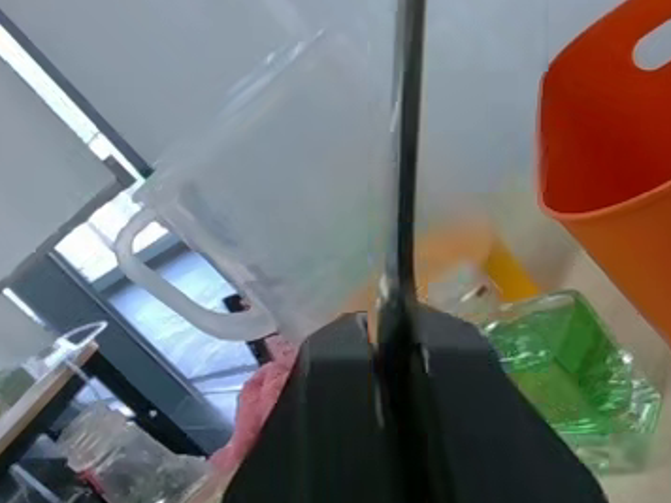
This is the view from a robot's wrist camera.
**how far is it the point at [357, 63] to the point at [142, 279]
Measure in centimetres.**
20.7 cm

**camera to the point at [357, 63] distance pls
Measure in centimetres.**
48.7 cm

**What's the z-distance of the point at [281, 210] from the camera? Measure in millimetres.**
490 mm

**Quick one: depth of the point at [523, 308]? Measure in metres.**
0.394 m

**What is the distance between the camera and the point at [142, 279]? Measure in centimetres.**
51.3 cm

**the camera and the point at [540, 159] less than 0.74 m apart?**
Yes

